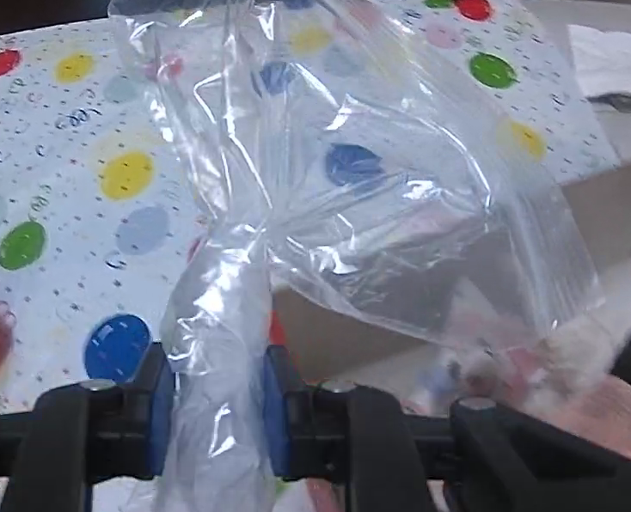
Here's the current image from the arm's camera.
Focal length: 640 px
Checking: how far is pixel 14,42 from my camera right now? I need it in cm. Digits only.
61.0
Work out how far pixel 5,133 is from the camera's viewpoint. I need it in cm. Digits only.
51.9
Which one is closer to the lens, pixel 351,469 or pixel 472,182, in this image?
pixel 351,469
